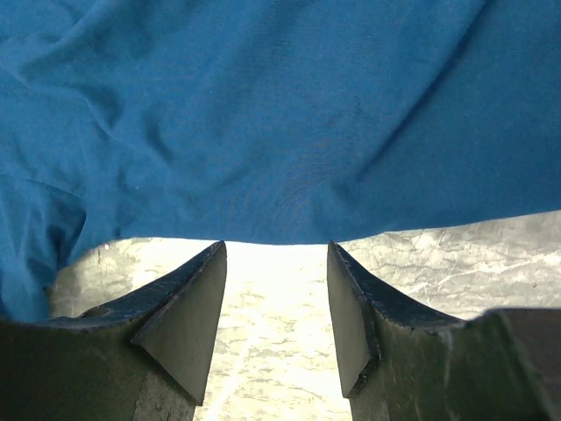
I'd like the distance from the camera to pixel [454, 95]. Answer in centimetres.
Around 19.3 centimetres.

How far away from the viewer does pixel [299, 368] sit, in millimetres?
Estimated at 259 millimetres.

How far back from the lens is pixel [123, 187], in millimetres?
The camera is 263 millimetres from pixel [123, 187].

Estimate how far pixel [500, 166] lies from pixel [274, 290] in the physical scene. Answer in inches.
approx 6.5 inches

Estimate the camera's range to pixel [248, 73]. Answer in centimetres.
It's 22.0 centimetres away.

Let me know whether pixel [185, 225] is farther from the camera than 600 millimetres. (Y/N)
N

